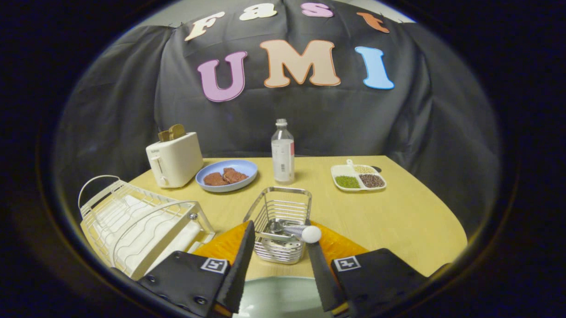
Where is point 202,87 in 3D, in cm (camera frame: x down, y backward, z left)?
(-45.7, -66.4, 44.1)

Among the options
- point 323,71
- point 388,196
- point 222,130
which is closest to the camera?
point 388,196

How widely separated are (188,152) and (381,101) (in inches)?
34.48

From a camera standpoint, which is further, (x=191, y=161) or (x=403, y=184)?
(x=191, y=161)

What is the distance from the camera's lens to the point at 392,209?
0.875 feet

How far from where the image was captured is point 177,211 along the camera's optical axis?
300 millimetres

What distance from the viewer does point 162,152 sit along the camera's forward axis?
36.0 centimetres

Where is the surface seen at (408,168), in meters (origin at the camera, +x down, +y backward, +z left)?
(0.053, -0.652, -0.726)

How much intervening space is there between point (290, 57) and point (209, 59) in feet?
1.51

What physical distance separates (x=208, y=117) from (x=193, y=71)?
0.37m

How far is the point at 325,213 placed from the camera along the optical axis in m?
0.30

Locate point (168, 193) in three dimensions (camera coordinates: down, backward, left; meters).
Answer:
(0.130, -0.391, 0.387)

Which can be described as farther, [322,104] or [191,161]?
[322,104]

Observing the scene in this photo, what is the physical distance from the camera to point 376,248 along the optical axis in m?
0.18

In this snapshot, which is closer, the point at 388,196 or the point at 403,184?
the point at 388,196

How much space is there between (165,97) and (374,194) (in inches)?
48.37

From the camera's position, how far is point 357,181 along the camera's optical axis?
388 mm

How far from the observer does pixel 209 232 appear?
23.4 centimetres

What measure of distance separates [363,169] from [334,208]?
0.739ft

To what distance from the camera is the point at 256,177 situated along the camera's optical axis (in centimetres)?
47.4

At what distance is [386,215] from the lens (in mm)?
255

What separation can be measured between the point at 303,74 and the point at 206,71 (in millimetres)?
526

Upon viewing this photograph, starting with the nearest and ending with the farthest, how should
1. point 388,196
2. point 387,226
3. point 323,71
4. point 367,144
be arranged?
point 387,226 < point 388,196 < point 323,71 < point 367,144
